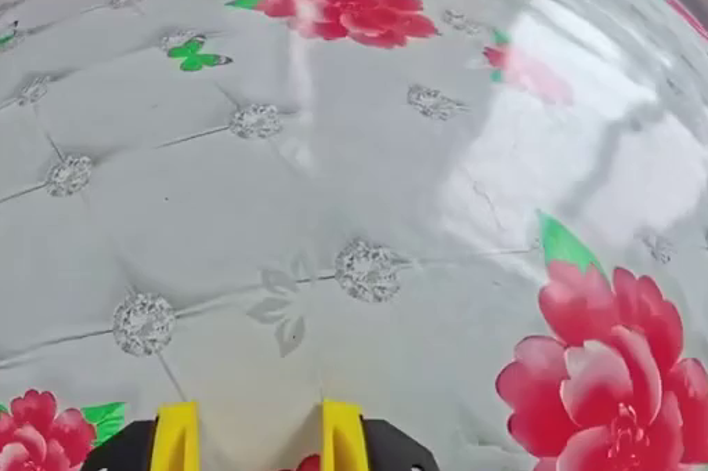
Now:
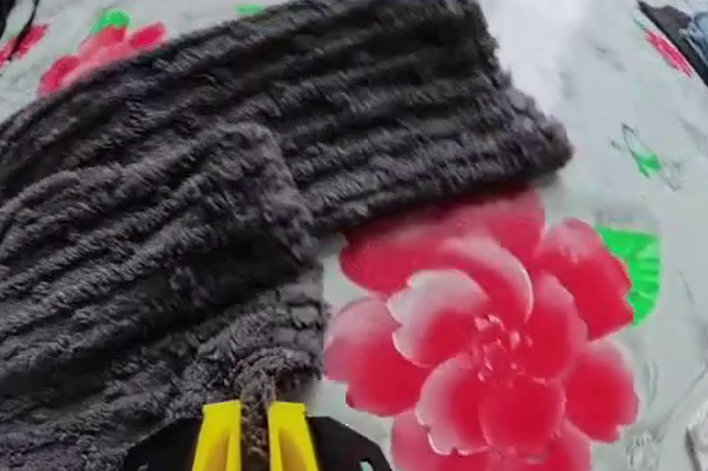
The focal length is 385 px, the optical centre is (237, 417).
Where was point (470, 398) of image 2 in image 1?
[597, 469]
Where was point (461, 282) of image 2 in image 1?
[619, 366]
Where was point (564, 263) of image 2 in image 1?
[684, 391]
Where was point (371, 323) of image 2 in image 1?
[548, 364]
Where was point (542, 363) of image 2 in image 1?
[650, 465]
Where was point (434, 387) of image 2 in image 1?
[576, 446]
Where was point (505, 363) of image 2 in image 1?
[627, 451]
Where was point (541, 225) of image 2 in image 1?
[678, 352]
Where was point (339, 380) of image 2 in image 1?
[507, 402]
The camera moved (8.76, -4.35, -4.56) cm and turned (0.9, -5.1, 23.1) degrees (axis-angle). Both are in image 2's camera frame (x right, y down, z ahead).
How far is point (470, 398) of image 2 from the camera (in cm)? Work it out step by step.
Same point in image 1: (597, 469)
Lens distortion: too large to triangulate
Estimated depth ~ 19.0 cm
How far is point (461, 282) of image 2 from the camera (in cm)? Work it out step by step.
Same point in image 1: (619, 366)
Lens distortion: too large to triangulate
Estimated depth ~ 19.2 cm
